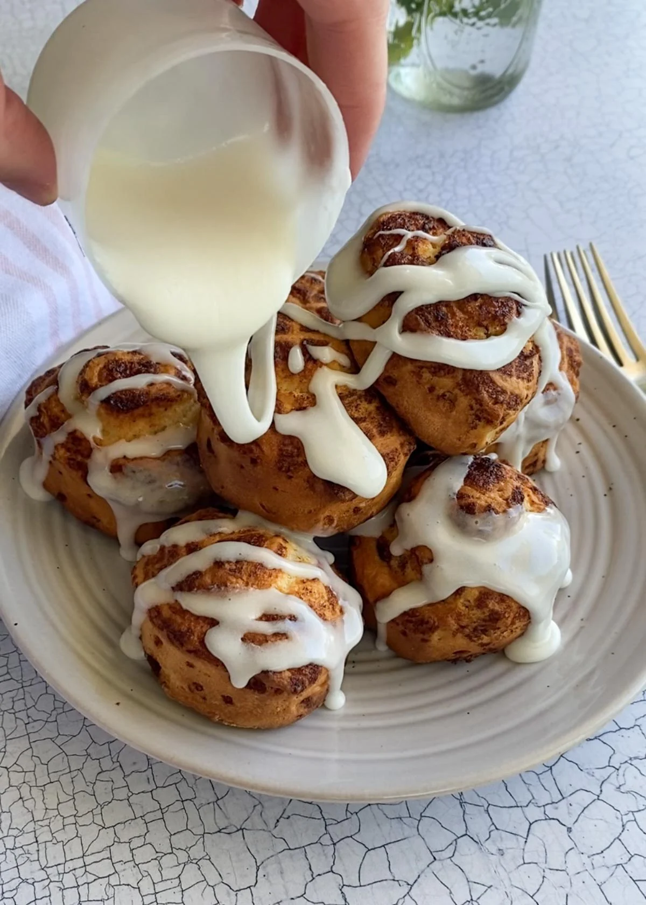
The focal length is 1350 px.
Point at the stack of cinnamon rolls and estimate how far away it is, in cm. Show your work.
Location: (333, 460)
Edges: (134, 573), (577, 356)
Span in the image = sqrt((577 - 134)^2 + (573 - 356)^2) = 493 px
True span: about 14.3 cm
Distance = focal length * true span / span in the image = 1350 * 14.3 / 493 = 39.2 cm
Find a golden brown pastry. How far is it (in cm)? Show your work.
Location: (284, 454)
Edges: (289, 527), (320, 275)
Span in the image = sqrt((320 - 289)^2 + (527 - 275)^2) = 254 px
True span: about 7.3 cm
Distance = focal length * true span / span in the image = 1350 * 7.3 / 254 = 38.8 cm
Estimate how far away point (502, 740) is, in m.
0.374
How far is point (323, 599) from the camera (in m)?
0.383
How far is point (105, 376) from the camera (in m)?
0.423
